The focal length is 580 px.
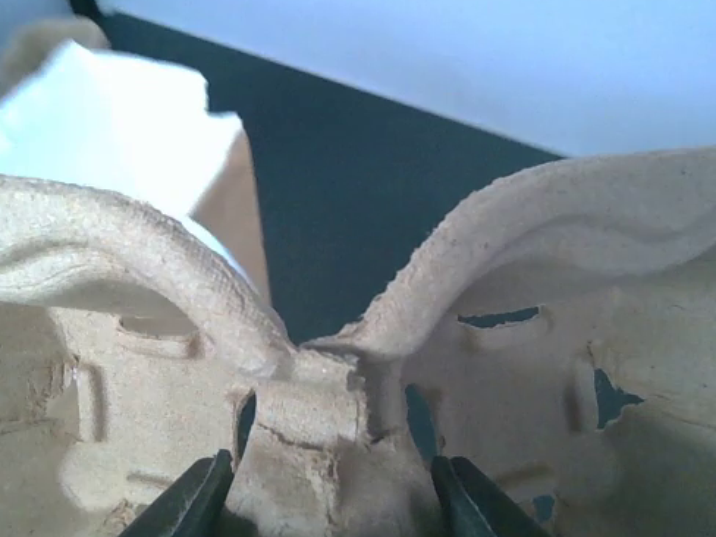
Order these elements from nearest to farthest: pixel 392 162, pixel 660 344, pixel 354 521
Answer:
pixel 354 521 < pixel 660 344 < pixel 392 162

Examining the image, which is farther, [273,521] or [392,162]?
[392,162]

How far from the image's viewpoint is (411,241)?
586 millimetres

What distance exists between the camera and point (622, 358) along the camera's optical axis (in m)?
0.133

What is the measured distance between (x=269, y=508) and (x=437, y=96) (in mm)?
654

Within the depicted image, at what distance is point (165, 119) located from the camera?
0.308 metres

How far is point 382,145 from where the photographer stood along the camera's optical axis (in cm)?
66.4

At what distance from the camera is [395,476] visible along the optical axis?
3.09 inches

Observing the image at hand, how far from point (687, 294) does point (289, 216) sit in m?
0.504

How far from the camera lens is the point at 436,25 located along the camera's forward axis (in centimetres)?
61.0

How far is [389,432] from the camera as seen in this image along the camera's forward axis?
0.082 meters

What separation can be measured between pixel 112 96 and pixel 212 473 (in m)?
0.286

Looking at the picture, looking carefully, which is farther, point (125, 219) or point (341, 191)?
point (341, 191)

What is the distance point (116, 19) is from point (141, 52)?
9.7 centimetres

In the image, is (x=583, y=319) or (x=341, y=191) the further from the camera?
(x=341, y=191)

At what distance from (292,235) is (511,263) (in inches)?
19.93

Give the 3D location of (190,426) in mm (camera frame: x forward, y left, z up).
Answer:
(121, 36, -34)

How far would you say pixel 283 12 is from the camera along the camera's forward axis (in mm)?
693

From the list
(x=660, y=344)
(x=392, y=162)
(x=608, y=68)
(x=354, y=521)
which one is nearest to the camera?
(x=354, y=521)

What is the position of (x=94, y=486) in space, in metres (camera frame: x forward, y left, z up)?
(0.132, 0.063, -0.052)

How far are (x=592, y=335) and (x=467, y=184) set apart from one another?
20.16 inches

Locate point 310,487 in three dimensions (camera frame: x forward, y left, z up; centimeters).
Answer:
(7.4, 0.6, -2.9)

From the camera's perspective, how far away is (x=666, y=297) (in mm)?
125
